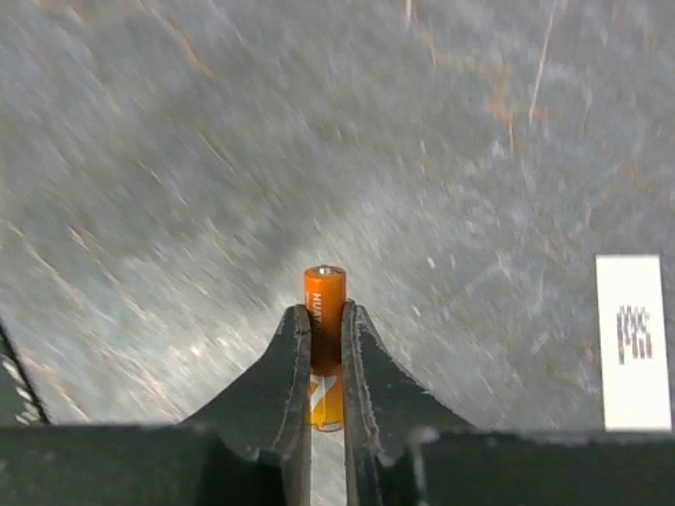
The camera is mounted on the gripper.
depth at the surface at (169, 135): 34.6 cm
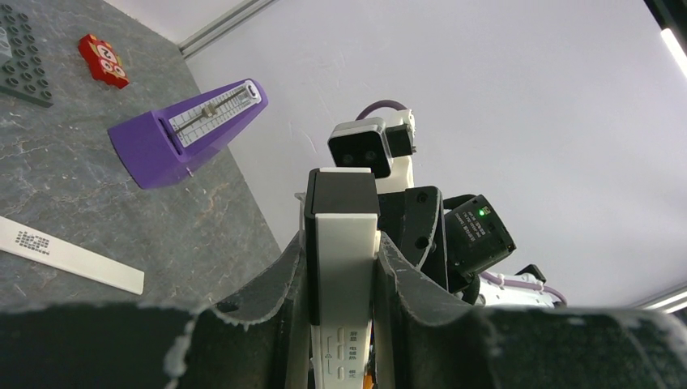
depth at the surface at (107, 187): 41.5 cm
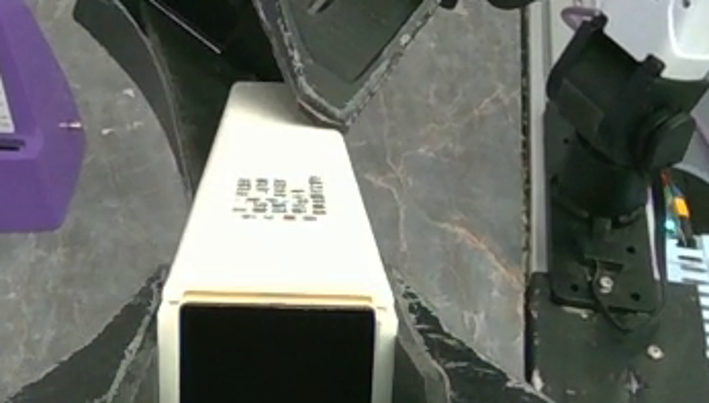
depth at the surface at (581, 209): 63.9 cm
